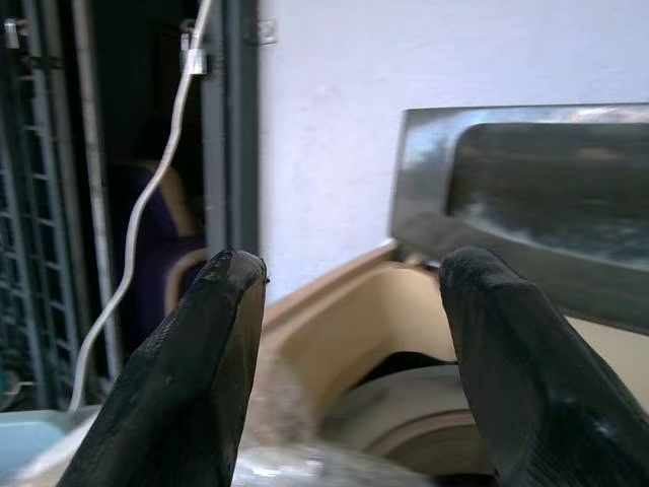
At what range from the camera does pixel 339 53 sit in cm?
63.2

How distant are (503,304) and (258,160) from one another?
28.16 inches

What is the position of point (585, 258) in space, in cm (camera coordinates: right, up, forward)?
(22.6, -1.7, 35.5)

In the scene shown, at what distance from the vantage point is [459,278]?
9.0 centimetres

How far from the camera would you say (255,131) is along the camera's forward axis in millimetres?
739

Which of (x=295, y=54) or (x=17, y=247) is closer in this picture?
(x=295, y=54)

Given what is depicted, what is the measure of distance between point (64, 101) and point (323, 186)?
0.70m

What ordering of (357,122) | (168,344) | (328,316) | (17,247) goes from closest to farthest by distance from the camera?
(168,344), (328,316), (357,122), (17,247)

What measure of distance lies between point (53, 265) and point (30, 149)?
32.5cm

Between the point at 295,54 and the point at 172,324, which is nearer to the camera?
the point at 172,324

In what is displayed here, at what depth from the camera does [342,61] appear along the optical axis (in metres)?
0.63

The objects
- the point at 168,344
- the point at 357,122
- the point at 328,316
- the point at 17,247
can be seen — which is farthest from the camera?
the point at 17,247

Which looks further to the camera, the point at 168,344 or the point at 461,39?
the point at 461,39

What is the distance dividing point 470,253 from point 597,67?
48.3cm

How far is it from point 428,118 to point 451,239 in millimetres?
138

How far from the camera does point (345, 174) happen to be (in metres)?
0.66

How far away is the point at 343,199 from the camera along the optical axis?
2.191 ft

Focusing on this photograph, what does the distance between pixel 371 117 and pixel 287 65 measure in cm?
18.2

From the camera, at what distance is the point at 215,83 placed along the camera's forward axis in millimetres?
739

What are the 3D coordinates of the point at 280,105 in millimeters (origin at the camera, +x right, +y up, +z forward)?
(-76, 229, 702)

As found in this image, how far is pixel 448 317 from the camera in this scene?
0.10 meters

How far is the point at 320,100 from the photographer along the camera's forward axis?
0.66 meters

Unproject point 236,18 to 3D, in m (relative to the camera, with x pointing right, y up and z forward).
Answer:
(-0.148, 0.369, 0.687)
